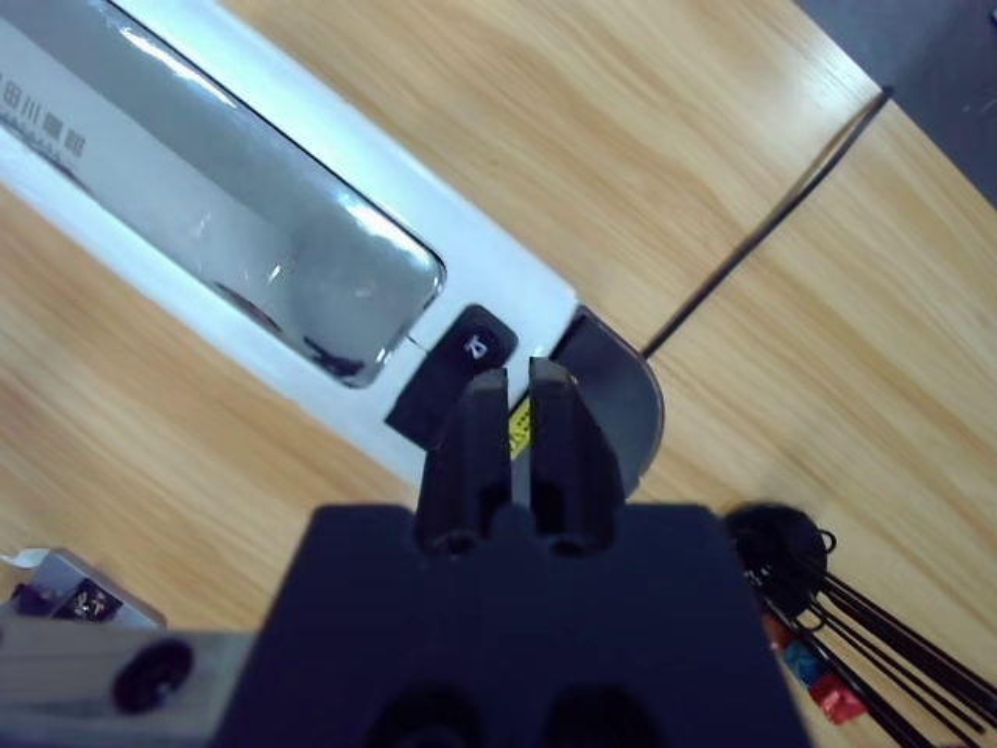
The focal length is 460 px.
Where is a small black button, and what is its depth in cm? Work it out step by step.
Location: (479, 343)
Edge pixels: (403, 434), (498, 319)
Span in the image = sqrt((498 - 403)^2 + (434 - 319)^2) = 149 px
Physical span ≈ 4.8 cm
Distance from the camera = focal length * physical span / span in the image = 460 * 4.8 / 149 = 14.8 cm
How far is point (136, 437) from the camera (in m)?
0.355
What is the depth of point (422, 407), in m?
0.148
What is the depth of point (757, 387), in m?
0.381
